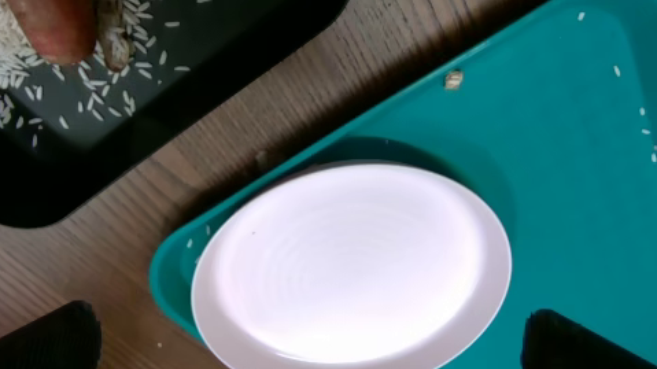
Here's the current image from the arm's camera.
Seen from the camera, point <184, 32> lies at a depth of 18.9 cm.
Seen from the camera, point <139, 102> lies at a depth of 20.2 cm.
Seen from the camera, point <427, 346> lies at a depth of 30.9 cm.
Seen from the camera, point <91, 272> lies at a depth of 25.7 cm.
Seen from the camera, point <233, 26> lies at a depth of 19.1 cm.
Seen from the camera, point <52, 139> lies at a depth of 20.7 cm.
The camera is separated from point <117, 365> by 30.3 cm.
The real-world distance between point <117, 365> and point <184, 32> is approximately 23.6 cm.
